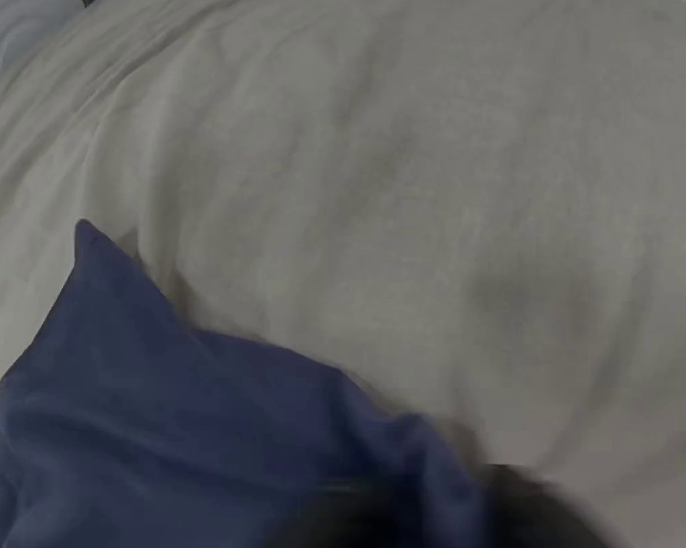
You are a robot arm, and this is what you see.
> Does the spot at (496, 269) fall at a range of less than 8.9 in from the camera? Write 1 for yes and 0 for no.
1
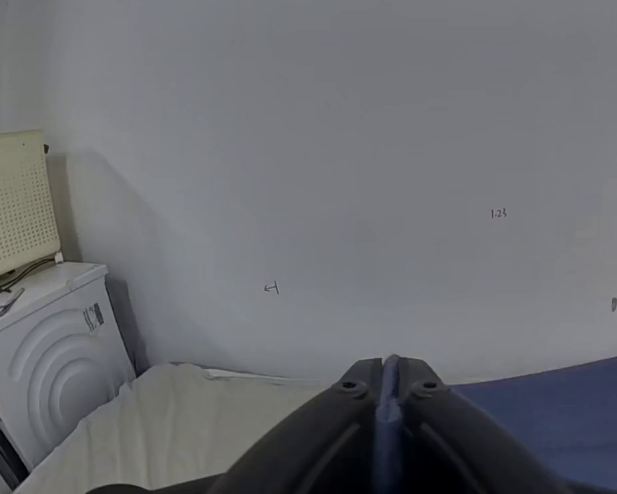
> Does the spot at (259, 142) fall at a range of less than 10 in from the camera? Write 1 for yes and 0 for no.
0
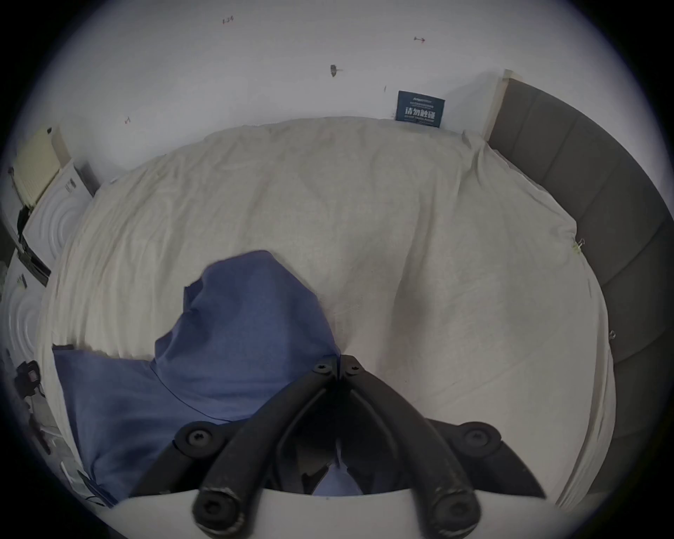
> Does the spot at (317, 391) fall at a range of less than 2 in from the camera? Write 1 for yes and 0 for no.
0
